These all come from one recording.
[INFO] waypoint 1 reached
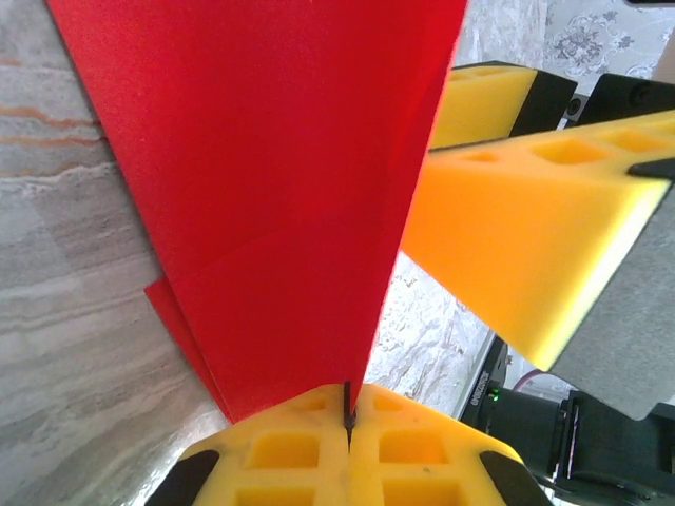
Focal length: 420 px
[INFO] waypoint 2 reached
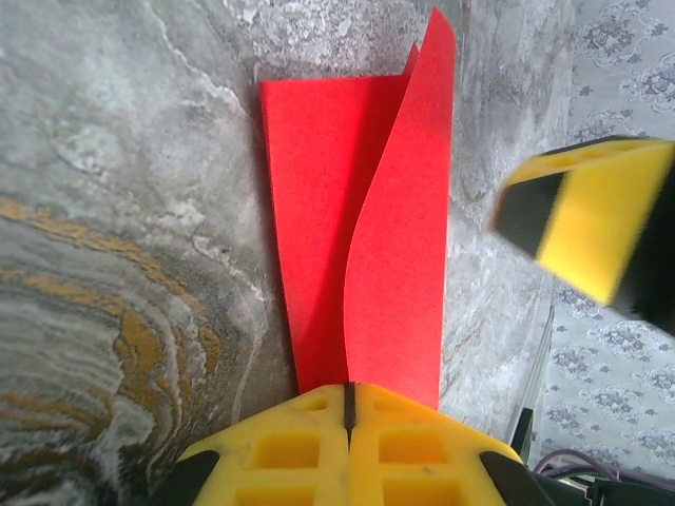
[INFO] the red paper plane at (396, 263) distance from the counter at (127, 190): 68 millimetres
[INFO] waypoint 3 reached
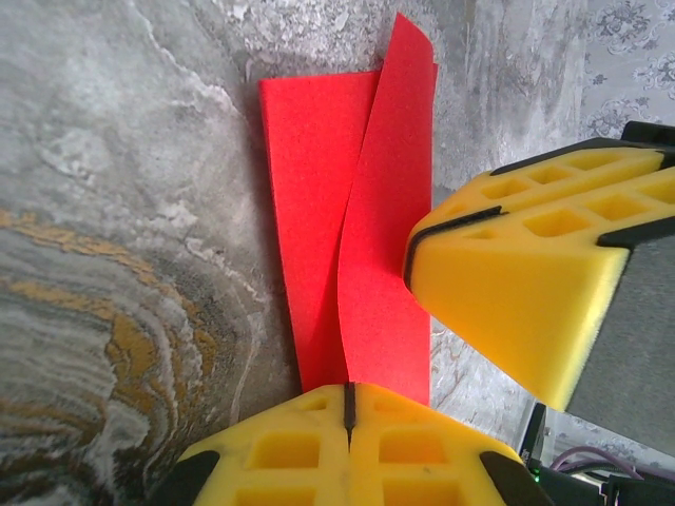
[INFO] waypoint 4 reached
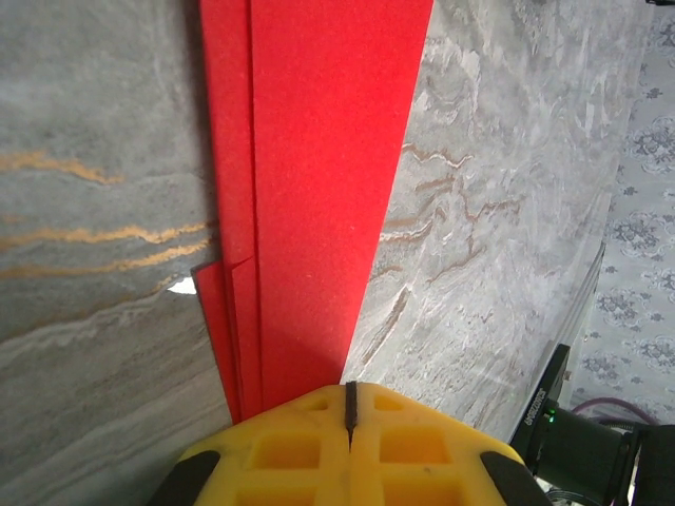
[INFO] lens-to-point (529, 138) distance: 170 millimetres
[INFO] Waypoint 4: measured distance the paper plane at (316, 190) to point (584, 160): 281 millimetres
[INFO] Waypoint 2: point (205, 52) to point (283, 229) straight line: 32 millimetres
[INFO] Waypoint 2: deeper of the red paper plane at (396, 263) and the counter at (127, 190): The red paper plane
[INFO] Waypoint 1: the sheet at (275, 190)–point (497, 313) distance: 48 millimetres
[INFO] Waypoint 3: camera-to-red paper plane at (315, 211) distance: 85 millimetres
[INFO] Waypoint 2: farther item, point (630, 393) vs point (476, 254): Point (630, 393)
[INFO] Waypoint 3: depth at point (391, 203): 103 millimetres
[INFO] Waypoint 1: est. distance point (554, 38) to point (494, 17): 286 millimetres
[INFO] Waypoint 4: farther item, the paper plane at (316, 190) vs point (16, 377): The paper plane at (316, 190)
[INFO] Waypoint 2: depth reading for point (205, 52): 62 millimetres
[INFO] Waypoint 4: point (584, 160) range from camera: 286 millimetres
